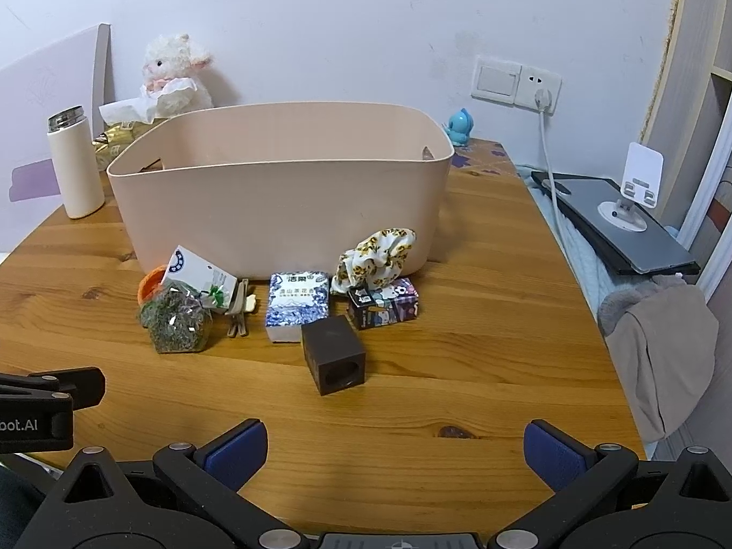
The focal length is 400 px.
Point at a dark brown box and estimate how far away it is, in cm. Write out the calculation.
Location: (333, 349)
Opposite edges: (324, 318), (345, 388)
Size in the image = √((345 − 324)² + (388 − 318)²) = 73 px
Actual size ≈ 5.0 cm
Depth = focal length × actual size ÷ size in the image = 400 × 5.0 ÷ 73 = 27.4 cm
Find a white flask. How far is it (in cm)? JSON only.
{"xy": [73, 186], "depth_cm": 38.0}
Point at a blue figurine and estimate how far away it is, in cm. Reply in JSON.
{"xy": [462, 123], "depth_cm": 64.7}
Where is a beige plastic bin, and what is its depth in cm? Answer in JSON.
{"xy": [267, 189], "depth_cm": 26.5}
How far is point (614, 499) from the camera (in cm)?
7.3
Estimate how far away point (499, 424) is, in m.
0.262
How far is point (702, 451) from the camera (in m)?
0.075
